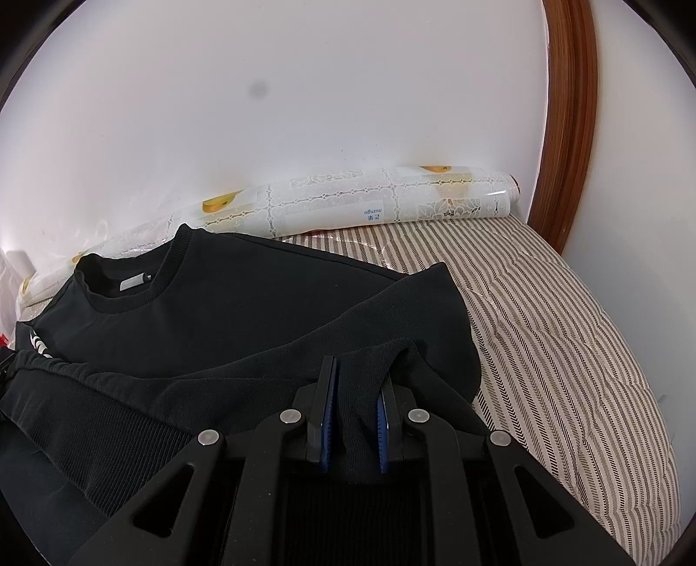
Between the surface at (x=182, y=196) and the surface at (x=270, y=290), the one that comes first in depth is the surface at (x=270, y=290).
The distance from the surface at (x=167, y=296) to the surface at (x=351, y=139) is 25.7 cm.
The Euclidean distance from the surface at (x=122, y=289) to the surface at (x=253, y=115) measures 24.2 cm.
